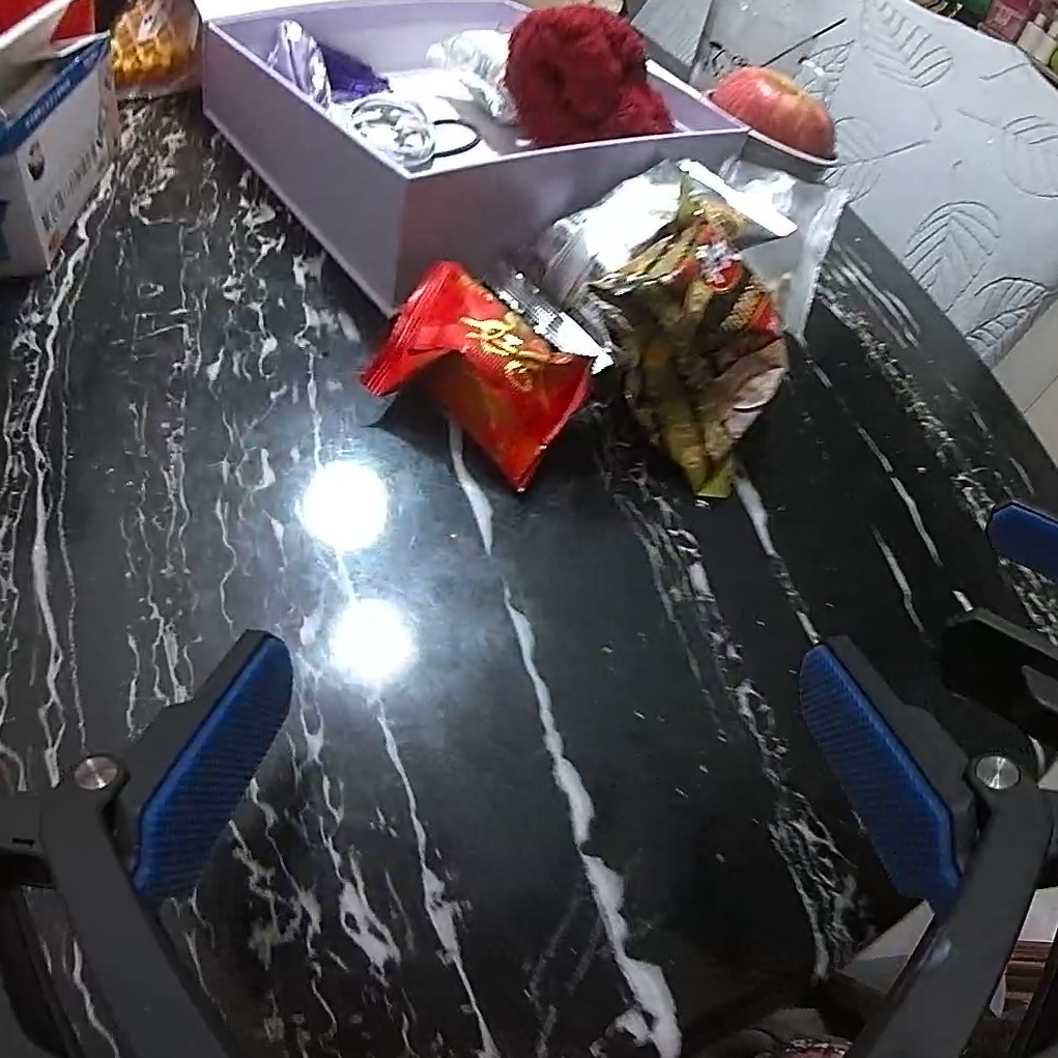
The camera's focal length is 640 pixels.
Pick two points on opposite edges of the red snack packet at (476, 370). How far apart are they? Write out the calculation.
Physical size ≈ 6.4 cm
Edge pixels: (396, 316), (563, 430)
Size in the image = √((563 − 396)² + (430 − 316)²) = 202 px
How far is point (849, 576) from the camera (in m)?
0.208
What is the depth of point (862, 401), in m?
0.274
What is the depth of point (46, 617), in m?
0.130
